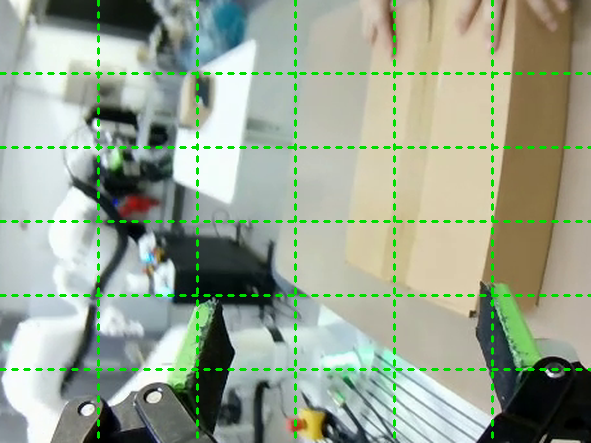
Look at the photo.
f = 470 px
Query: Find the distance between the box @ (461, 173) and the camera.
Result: 0.44 m
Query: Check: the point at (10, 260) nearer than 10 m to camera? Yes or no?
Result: yes
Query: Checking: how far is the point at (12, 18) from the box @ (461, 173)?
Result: 5.01 m
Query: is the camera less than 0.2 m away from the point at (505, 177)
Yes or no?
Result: no
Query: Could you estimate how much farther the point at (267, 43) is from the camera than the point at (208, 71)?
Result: 1.55 m
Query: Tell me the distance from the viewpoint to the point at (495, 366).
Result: 0.12 m
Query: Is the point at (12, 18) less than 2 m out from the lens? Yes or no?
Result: no
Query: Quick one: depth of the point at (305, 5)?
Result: 3.01 m
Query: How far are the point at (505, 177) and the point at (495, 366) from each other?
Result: 0.32 m
